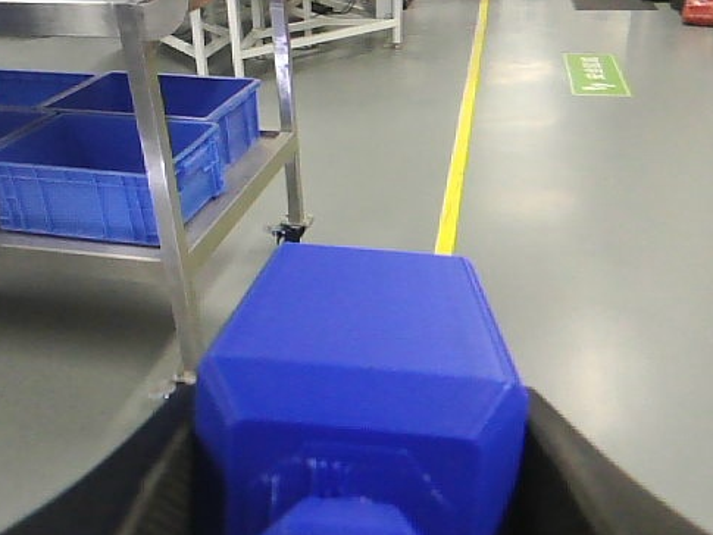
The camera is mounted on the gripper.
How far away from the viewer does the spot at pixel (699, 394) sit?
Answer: 64.6 in from the camera.
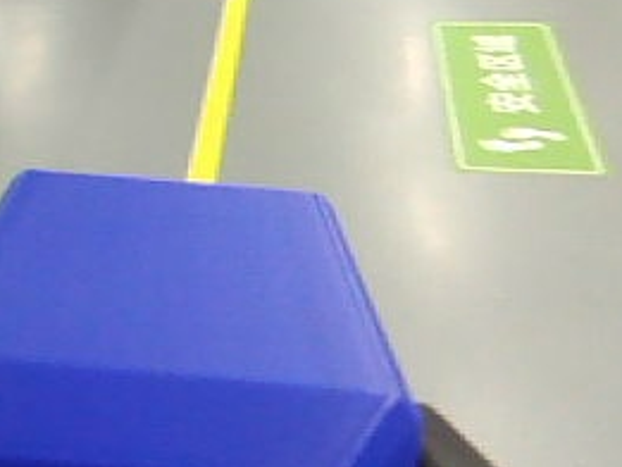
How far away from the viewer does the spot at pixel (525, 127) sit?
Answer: 96.7 in from the camera.
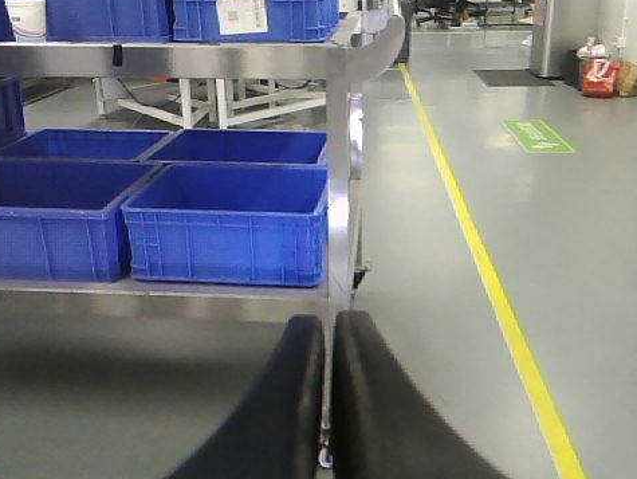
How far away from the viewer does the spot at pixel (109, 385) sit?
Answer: 67.6 in from the camera.
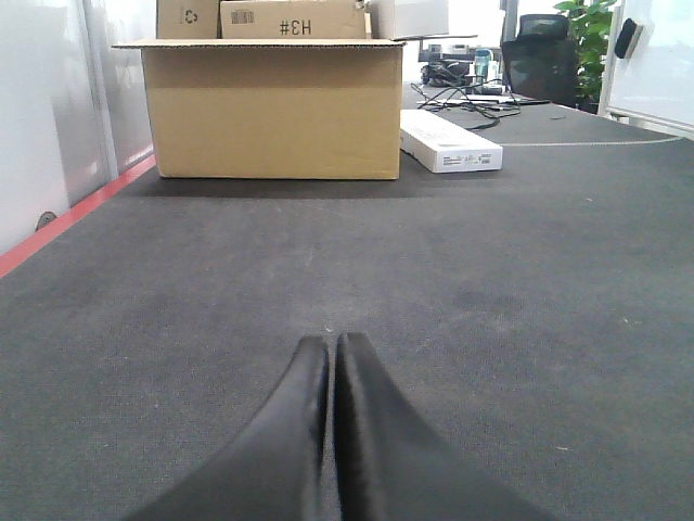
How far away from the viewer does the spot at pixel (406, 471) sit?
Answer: 2.7 in from the camera.
